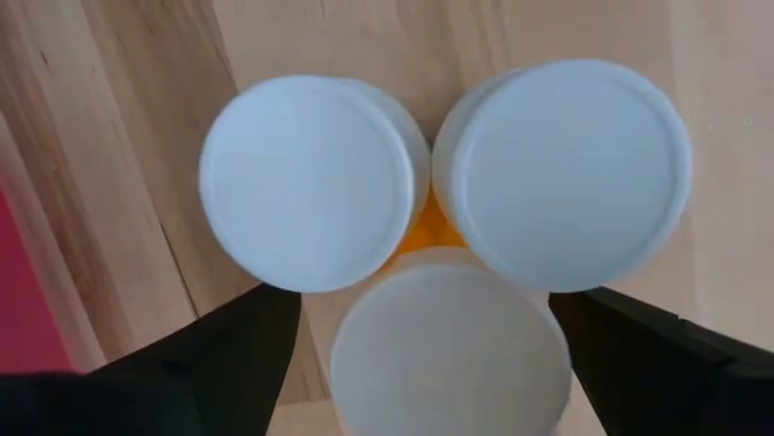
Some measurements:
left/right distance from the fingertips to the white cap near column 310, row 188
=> Just about 2.4 cm to the left.
